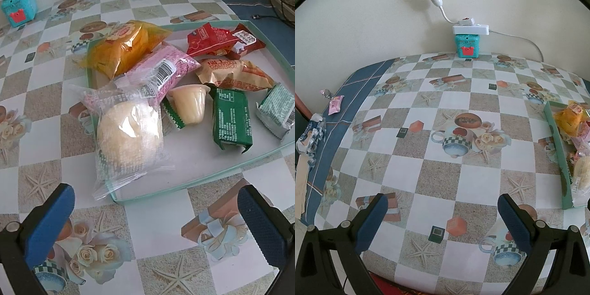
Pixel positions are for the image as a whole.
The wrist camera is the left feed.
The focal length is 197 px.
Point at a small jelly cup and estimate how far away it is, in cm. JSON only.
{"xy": [191, 103], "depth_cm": 20.4}
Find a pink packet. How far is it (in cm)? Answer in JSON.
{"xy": [162, 70], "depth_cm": 19.9}
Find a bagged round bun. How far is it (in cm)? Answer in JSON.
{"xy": [130, 136], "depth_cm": 15.2}
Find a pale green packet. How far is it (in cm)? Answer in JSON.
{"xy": [279, 110], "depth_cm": 20.5}
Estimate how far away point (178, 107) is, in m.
0.211
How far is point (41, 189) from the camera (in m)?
0.191
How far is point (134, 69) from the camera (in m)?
0.199
